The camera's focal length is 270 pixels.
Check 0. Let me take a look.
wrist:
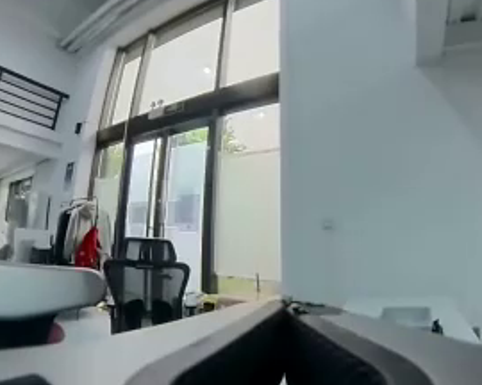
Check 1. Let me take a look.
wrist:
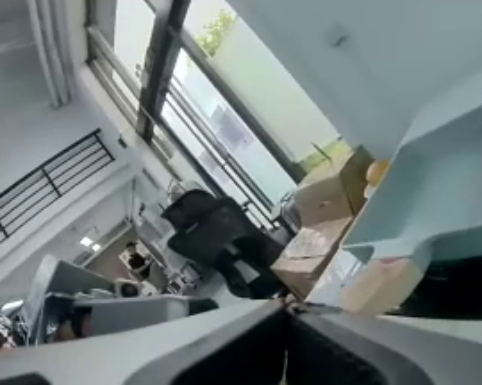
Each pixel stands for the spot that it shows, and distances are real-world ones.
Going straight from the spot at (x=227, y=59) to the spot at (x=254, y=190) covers 1.54 m.
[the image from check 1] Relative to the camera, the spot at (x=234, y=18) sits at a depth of 1.85 m.
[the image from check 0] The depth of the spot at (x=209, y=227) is 2.82 m.
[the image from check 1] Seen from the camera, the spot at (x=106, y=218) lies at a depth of 6.56 m.
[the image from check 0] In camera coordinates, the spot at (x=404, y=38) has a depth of 1.70 m.
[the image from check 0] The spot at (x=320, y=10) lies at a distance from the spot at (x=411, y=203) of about 1.98 m.
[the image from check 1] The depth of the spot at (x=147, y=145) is 4.79 m.
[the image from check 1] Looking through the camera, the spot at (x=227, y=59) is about 2.19 m away.
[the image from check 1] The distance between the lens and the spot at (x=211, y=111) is 2.83 m.
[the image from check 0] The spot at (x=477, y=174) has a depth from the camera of 1.34 m.
